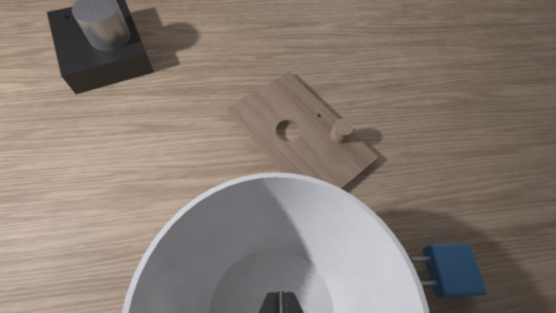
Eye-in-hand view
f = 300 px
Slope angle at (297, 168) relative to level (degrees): 0
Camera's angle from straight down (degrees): 28
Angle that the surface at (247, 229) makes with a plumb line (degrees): 26
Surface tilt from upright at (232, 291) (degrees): 90
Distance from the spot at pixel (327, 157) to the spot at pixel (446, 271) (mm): 137
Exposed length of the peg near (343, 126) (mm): 17
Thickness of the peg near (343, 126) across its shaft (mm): 19
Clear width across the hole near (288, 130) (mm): 26
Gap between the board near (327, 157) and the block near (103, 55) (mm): 97
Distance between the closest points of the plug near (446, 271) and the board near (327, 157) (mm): 80
